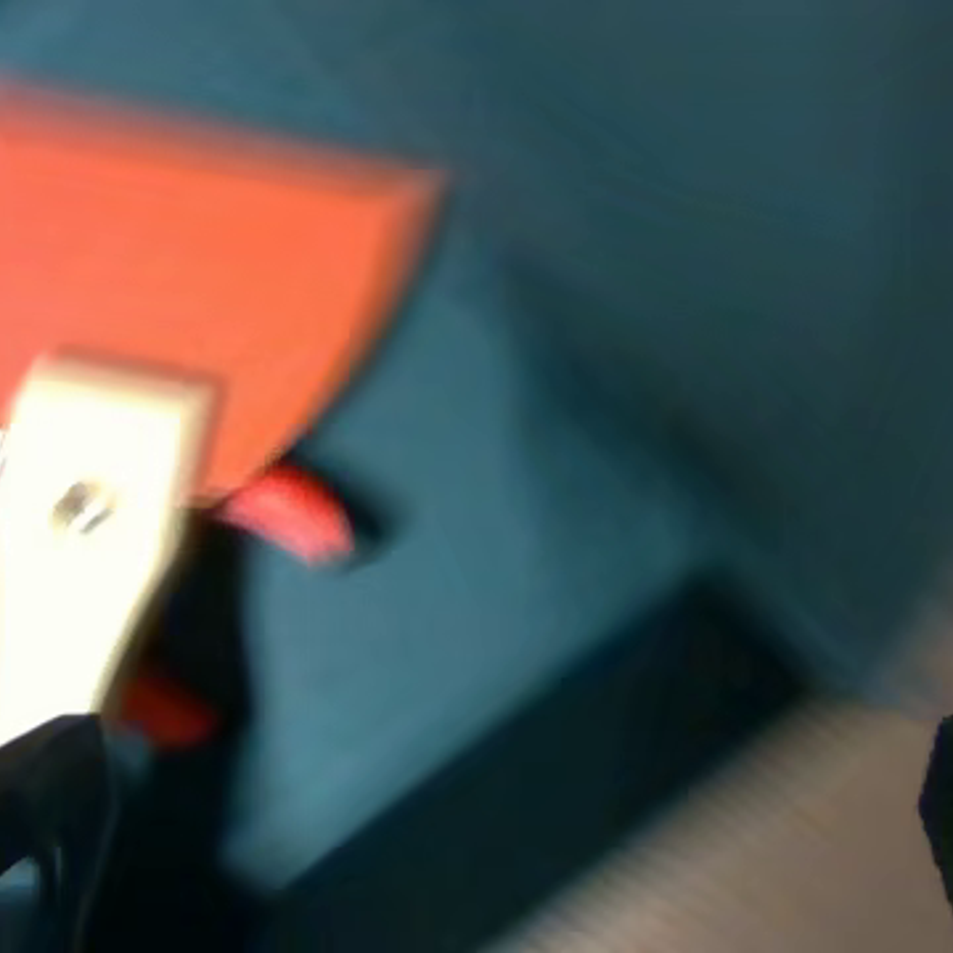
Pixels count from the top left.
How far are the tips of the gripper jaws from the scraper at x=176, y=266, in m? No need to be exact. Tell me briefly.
It's 0.13 meters.
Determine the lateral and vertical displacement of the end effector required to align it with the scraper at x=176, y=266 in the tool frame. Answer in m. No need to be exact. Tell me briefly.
Shift 0.07 meters to the left and 0.04 meters up.
